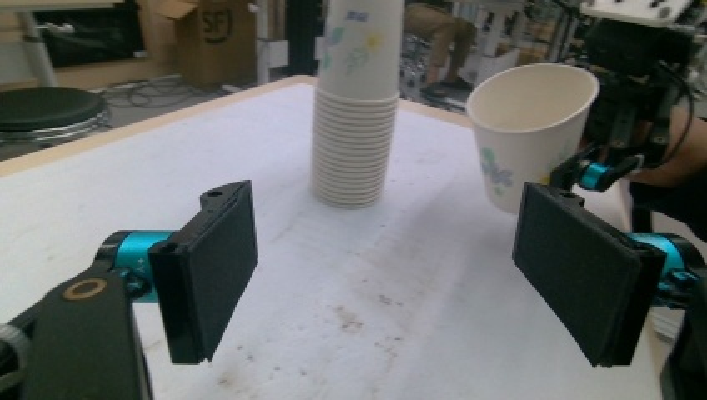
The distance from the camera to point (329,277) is 0.257 metres.
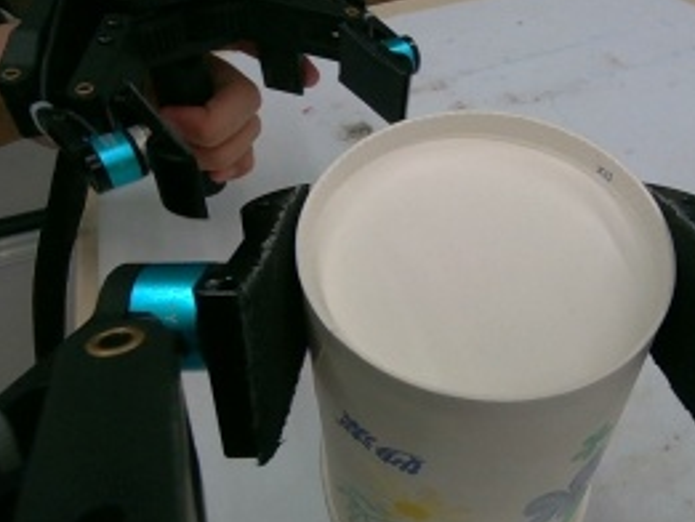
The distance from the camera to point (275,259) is 0.087 metres.
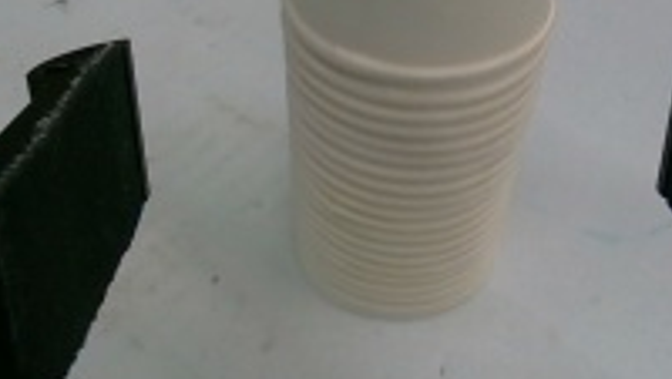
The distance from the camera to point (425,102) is 0.173 metres.
